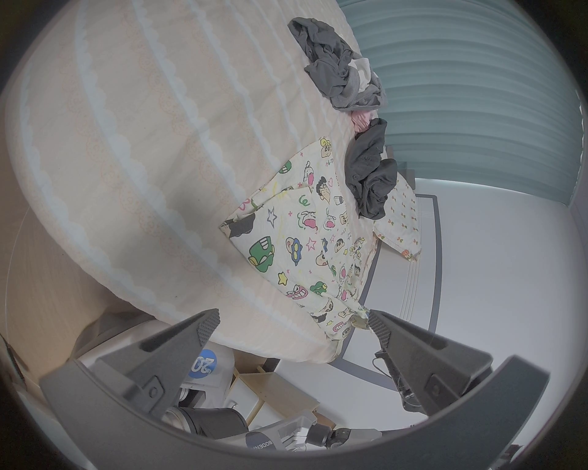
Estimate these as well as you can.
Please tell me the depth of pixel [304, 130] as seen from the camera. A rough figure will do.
Approx. 10 in
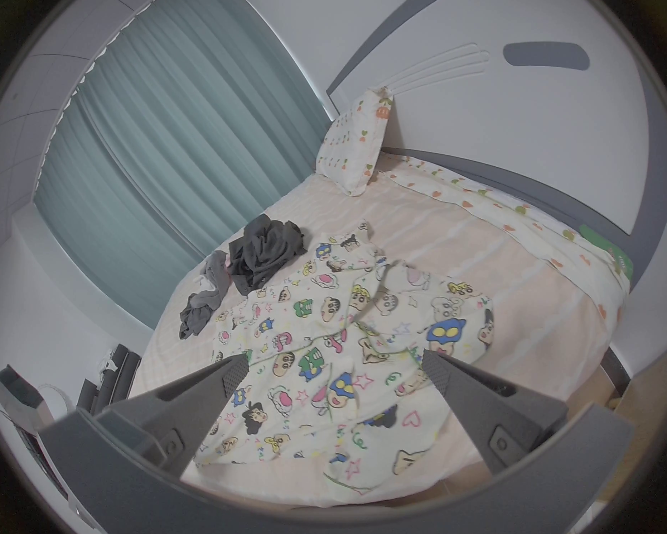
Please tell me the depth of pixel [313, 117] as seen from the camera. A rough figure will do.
Approx. 49 in
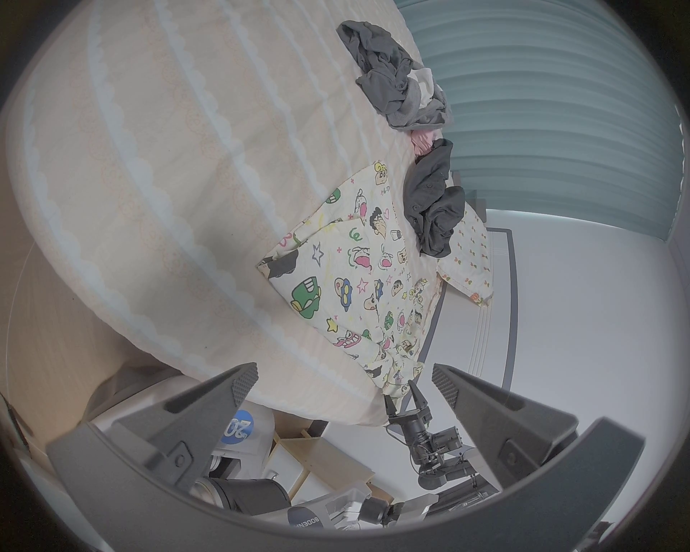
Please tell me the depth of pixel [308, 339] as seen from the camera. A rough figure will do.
Approx. 9 in
